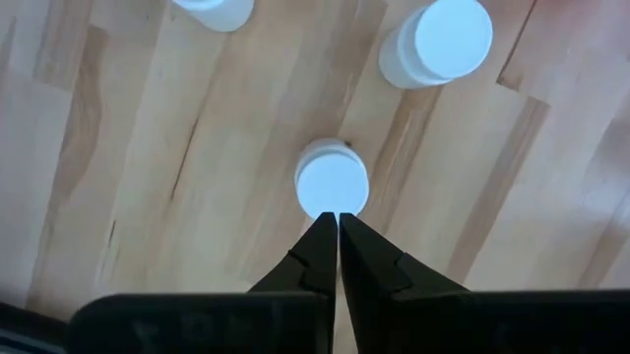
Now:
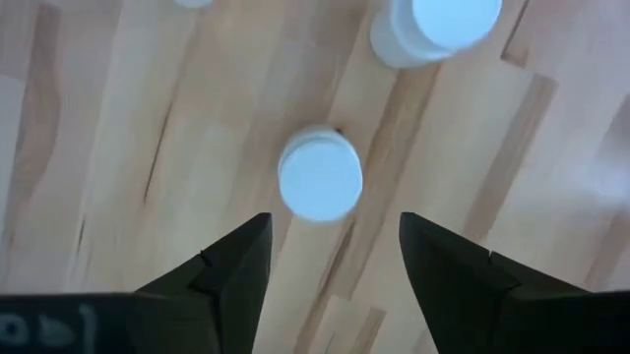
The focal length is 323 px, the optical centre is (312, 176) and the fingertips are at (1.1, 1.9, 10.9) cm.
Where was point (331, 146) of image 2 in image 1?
[341, 158]
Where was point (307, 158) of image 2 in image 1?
[320, 169]
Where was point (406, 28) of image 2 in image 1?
[409, 56]
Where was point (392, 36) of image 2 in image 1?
[398, 62]
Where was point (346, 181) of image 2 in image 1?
[355, 189]
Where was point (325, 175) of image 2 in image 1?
[336, 183]
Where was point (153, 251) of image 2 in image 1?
[176, 249]
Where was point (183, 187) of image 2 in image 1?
[206, 190]
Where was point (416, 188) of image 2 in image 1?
[419, 197]
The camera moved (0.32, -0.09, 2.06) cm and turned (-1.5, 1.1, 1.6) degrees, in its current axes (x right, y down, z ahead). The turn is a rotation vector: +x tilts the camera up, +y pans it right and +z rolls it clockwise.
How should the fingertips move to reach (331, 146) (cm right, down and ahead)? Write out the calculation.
In image 1: (341, 158)
Lens distortion: small
With the camera's turn undone = (341, 158) rotated by (1.5, -1.1, -1.6) degrees = (334, 149)
Parallax in x = 334 - 331 = 3 px, too small to triangulate
Depth: about 13.2 cm
Right of the camera = (x - centre x) * depth / focal length = (331 - 312) * 13.2 / 323 = 0.8 cm
Down from the camera = (y - centre y) * depth / focal length = (146 - 176) * 13.2 / 323 = -1.2 cm
From the fingertips = (right, down, depth) - fingertips = (0.8, -1.2, 13.2) - (1.1, 1.9, 10.9) = (-0.3, -3.1, 2.3) cm
If I closed now, would that point be between the fingertips? no
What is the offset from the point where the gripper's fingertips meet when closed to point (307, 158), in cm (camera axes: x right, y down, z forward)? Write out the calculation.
In image 1: (320, 169)
Lens distortion: small
With the camera's turn undone = (320, 169) rotated by (1.5, -1.1, -1.6) degrees = (313, 160)
Parallax in x = 313 - 307 = 6 px, too small to triangulate
Depth: about 13.2 cm
Right of the camera = (x - centre x) * depth / focal length = (307 - 312) * 13.2 / 323 = -0.2 cm
Down from the camera = (y - centre y) * depth / focal length = (158 - 176) * 13.2 / 323 = -0.7 cm
From the fingertips = (right, down, depth) - fingertips = (-0.2, -0.7, 13.2) - (1.1, 1.9, 10.9) = (-1.3, -2.6, 2.3) cm
If I closed now, would that point be between the fingertips? no
